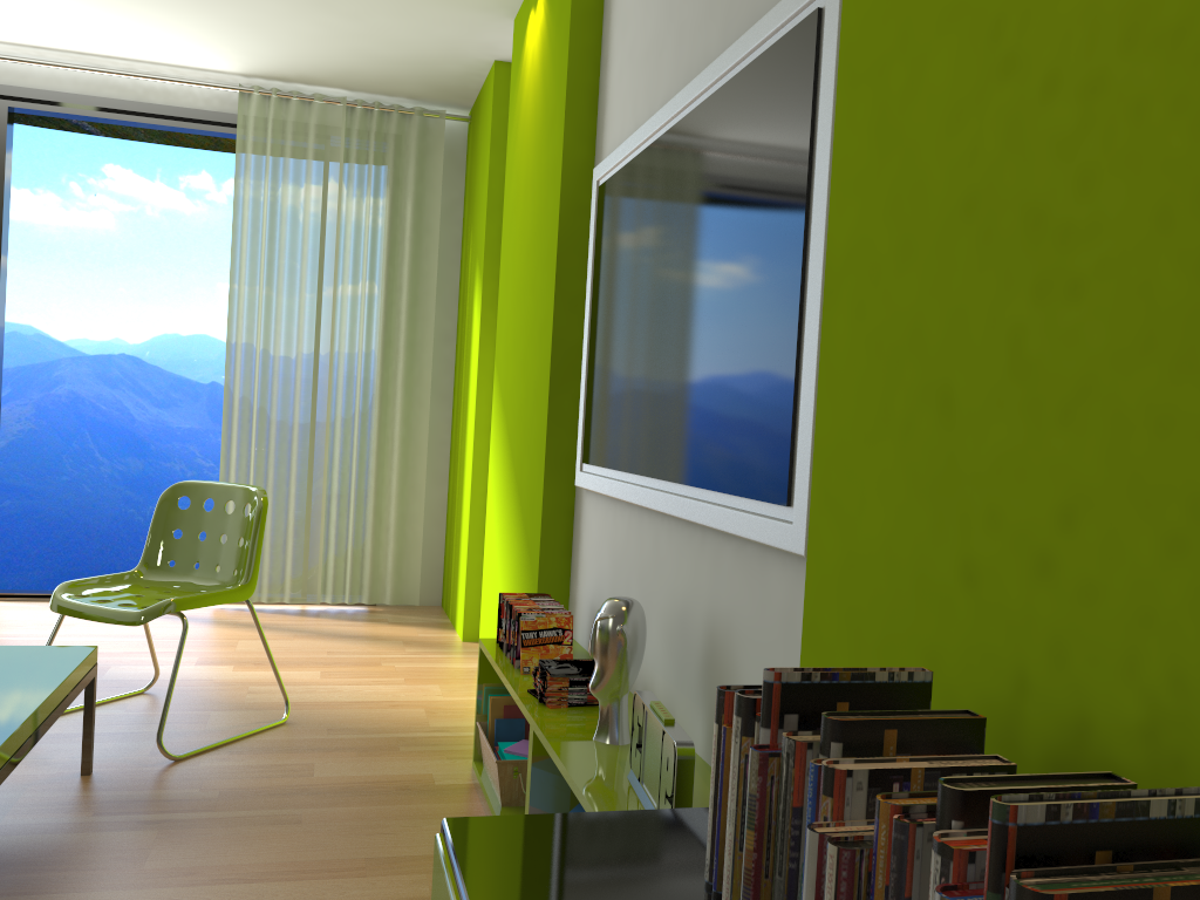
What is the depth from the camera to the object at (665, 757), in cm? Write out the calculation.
Edges: (648, 693), (644, 808)
Actual span across the line of sight ≈ 19.8 cm
Span in pixels = √((648 − 644)² + (808 − 693)²) = 115 px
Focal length ≈ 1040 px
Depth = focal length × actual span ÷ span in pixels = 1040 × 19.8 ÷ 115 = 179.1 cm
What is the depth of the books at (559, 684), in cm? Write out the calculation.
Edges: (528, 690), (590, 691)
Actual span across the line of sight ≈ 14.5 cm
Span in pixels = √((590 − 528)² + (691 − 690)²) = 62 px
Depth = focal length × actual span ÷ span in pixels = 1040 × 14.5 ÷ 62 = 243.2 cm
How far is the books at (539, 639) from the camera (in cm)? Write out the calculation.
Edges: (529, 593), (529, 674)
Actual span across the line of sight ≈ 22.3 cm
Span in pixels = 674 − 593 = 81 px
Depth = focal length × actual span ÷ span in pixels = 1040 × 22.3 ÷ 81 = 286.3 cm
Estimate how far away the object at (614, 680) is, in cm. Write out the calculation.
Edges: (621, 597), (610, 745)
Actual span across the line of sight ≈ 30.6 cm
Span in pixels = √((621 − 610)² + (745 − 597)²) = 148 px
Depth = focal length × actual span ÷ span in pixels = 1040 × 30.6 ÷ 148 = 215.0 cm
